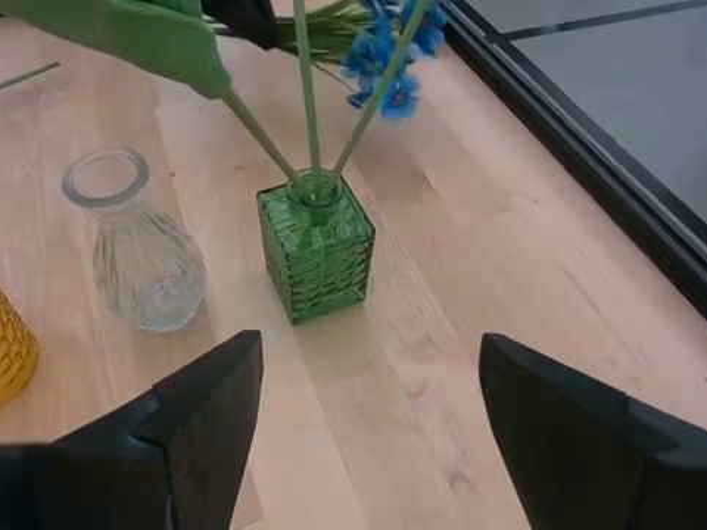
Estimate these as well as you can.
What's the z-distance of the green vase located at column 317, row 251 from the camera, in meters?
The depth is 0.246 m.

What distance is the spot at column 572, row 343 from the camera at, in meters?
I'd say 0.298 m.

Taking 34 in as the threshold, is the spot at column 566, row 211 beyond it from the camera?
No.

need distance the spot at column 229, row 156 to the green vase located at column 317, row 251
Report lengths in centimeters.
Somewhere around 17.5 cm.

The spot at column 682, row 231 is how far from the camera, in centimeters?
It's about 33.4 cm away.

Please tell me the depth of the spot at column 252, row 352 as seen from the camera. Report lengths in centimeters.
Somewhere near 9.0 cm.

